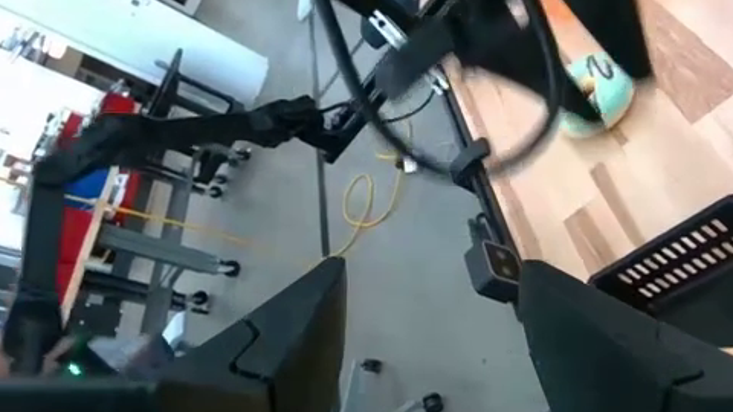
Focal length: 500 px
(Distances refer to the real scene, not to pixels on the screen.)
The spot at 78,394 lies at a distance from the spot at 599,83 of about 0.47m.
The range from the camera to the spot at 188,280 is 3.78m.
Of the spot at 78,394 and the spot at 599,83, the camera is closer to the spot at 78,394.
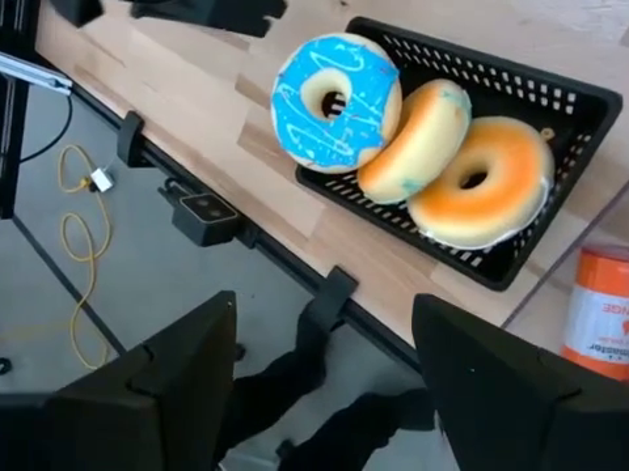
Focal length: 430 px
The spot at 160,156 lies at a distance from the spot at 350,278 of about 0.26m.
The range from the camera to the spot at 153,318 is 1.86m.
Of the spot at 160,156 and the spot at 495,312, the camera is closer to the spot at 495,312.
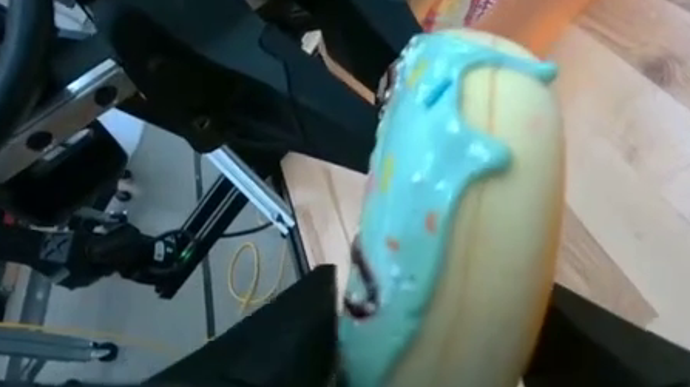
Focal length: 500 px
The spot at 527,45 lies at a distance from the spot at 77,43 of about 0.31m.
The range from the camera to the spot at 105,352 is 3.10m.
Of the spot at 250,338 and the spot at 527,45, the camera is closer to the spot at 250,338.
